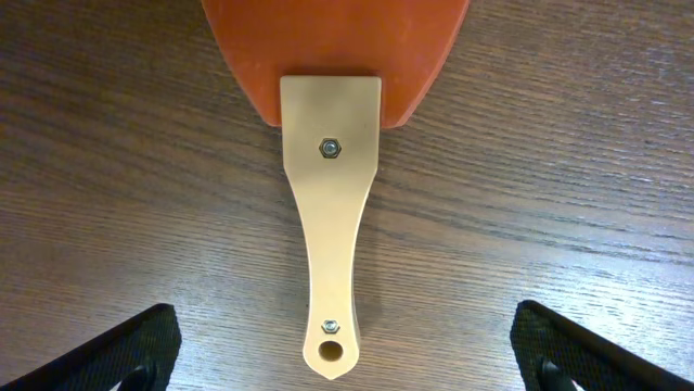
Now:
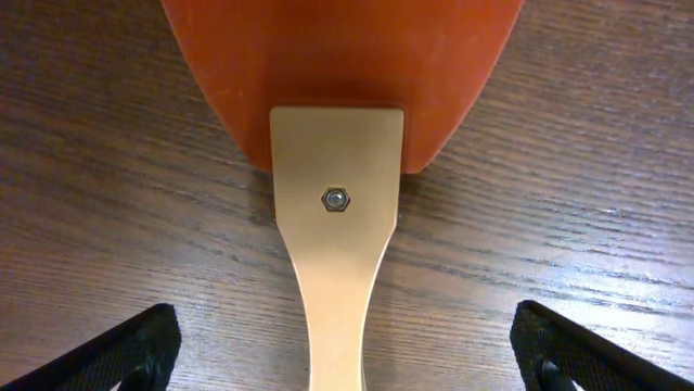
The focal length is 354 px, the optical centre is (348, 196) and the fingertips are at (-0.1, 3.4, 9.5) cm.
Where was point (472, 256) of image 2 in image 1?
[441, 203]
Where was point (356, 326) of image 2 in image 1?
[346, 261]
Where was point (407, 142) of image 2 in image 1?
[384, 103]
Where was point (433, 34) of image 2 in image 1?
[403, 19]
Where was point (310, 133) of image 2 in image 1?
[310, 95]
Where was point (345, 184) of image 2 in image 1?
[337, 135]
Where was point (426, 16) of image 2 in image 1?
[397, 6]
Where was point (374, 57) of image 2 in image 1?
[358, 37]
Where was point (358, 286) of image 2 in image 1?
[347, 225]
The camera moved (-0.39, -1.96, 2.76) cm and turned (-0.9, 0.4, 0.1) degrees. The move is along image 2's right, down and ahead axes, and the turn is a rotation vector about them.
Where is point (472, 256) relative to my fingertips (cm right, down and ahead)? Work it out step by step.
Same point in image 1: (441, 203)
Lens distortion: small
Corrected for the turn = (441, 203) rotated by (0.9, -0.4, -0.1) degrees = (438, 197)
Parallax in y = 197 - 256 = -59 px
Pixels from centre = 197 - 196 = 1 px
Depth = (focal length · move down - pixels from centre · move ahead) / parallax = (354 · (-1.96) - 1 · 2.76) / (-59) = (-693.84 - 2.76) / (-59) = -696.6 / (-59) = 11.8 cm
Right of the camera = (x - centre x) · depth / focal length = (472 - 348) · 11.8 / 354 = 4.1 cm
Down from the camera = (y - centre y) · depth / focal length = (256 - 196) · 11.8 / 354 = 2.0 cm
From the fingertips = (right, down, depth) - fingertips = (4.1, 2.0, 11.8) - (-0.1, 3.4, 9.5) = (4.2, -1.4, 2.3) cm
Between the fingers? no
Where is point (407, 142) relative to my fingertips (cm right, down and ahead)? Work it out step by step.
Same point in image 1: (384, 103)
Lens distortion: small
Corrected for the turn = (384, 103) rotated by (0.9, -0.4, -0.1) degrees = (381, 97)
Parallax in y = 97 - 142 = -45 px
Pixels from centre = 97 - 196 = -99 px
Depth = (focal length · move down - pixels from centre · move ahead) / parallax = (354 · (-1.96) - (-99) · 2.76) / (-45) = (-693.84 - (-273.24)) / (-45) = -420.6 / (-45) = 9.3 cm
Right of the camera = (x - centre x) · depth / focal length = (407 - 348) · 9.3 / 354 = 1.6 cm
Down from the camera = (y - centre y) · depth / focal length = (142 - 196) · 9.3 / 354 = -1.4 cm
From the fingertips = (right, down, depth) - fingertips = (1.6, -1.4, 9.3) - (-0.1, 3.4, 9.5) = (1.7, -4.8, -0.2) cm
Between the fingers? no
